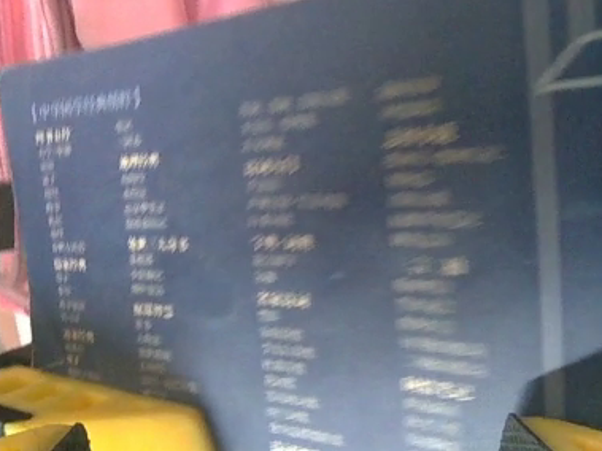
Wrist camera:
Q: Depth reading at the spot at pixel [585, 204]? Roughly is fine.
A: 8cm
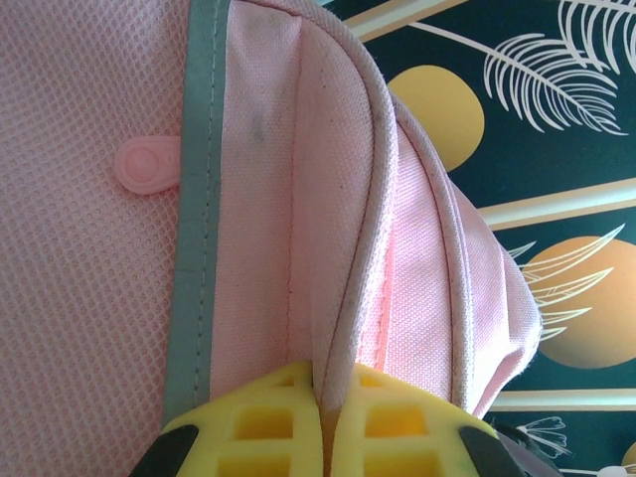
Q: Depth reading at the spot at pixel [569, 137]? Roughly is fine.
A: 58cm
